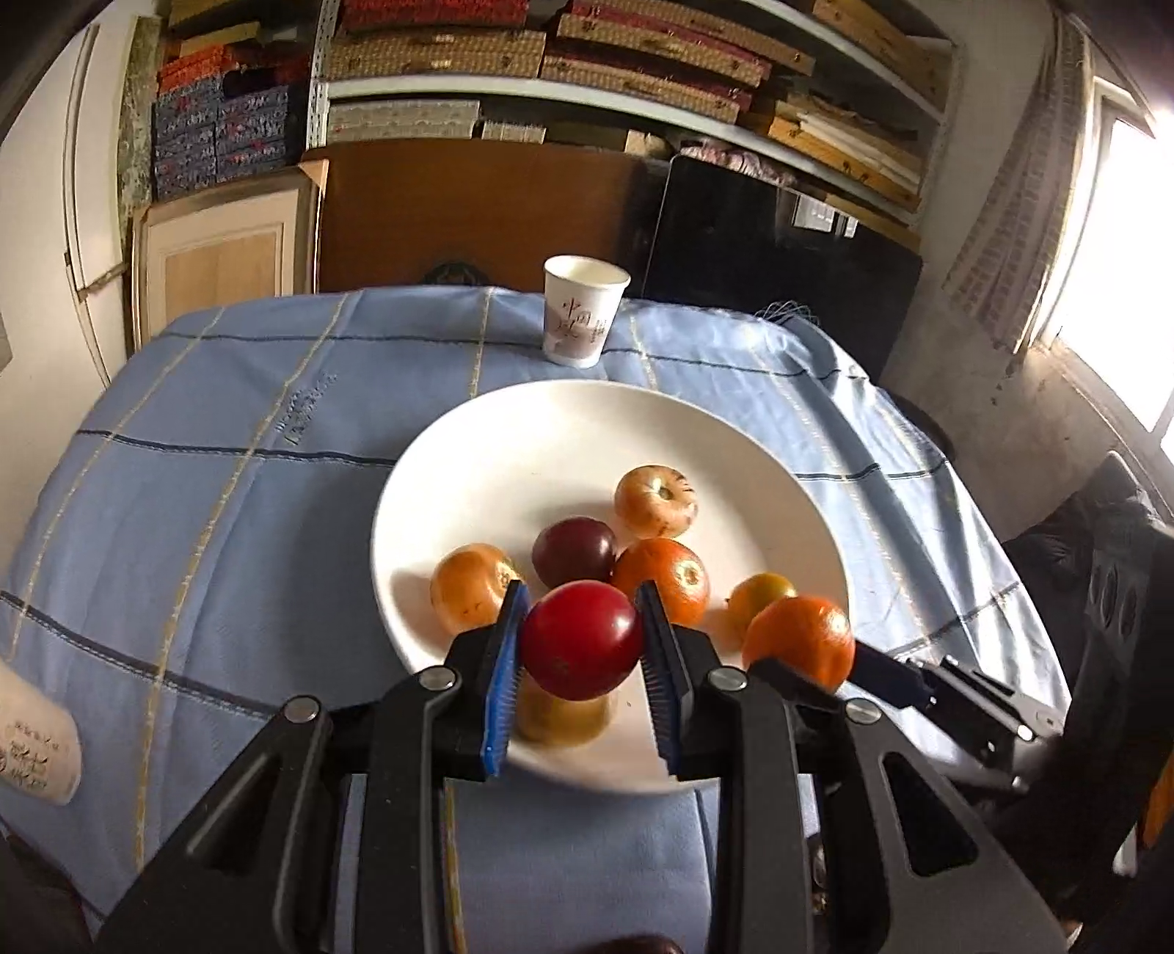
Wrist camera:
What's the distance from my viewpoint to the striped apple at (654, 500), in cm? Roughly 23.4 centimeters from the viewpoint.
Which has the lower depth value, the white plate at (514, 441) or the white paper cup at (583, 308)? The white plate is closer to the camera.
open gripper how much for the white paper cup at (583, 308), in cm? About 6.0 centimeters, judging by the image.
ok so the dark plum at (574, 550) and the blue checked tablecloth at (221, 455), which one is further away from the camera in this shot The blue checked tablecloth is the more distant one.
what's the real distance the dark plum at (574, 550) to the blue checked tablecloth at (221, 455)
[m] It's about 0.254 meters.
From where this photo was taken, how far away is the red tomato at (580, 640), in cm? It's 9.8 centimeters away.
